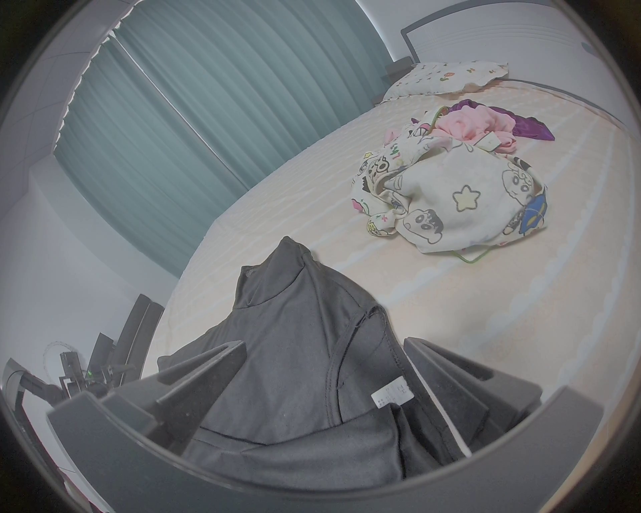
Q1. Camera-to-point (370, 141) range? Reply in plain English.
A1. Roughly 486 millimeters.

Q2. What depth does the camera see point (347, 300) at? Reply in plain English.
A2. It's roughly 191 millimeters from the lens.

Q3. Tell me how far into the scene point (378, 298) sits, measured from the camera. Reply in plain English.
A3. Maybe 179 millimeters.

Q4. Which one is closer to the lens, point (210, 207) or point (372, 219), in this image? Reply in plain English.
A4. Point (372, 219) is the nearer one.

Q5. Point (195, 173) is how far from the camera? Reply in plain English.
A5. Point (195, 173) sits about 1280 millimeters away.

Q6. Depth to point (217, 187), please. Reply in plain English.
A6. Somewhere near 1408 millimeters.

